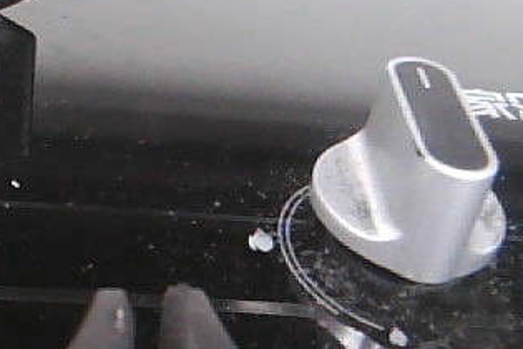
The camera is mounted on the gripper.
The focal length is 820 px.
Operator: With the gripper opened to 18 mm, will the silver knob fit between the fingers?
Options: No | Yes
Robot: No
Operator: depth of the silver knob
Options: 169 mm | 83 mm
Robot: 169 mm
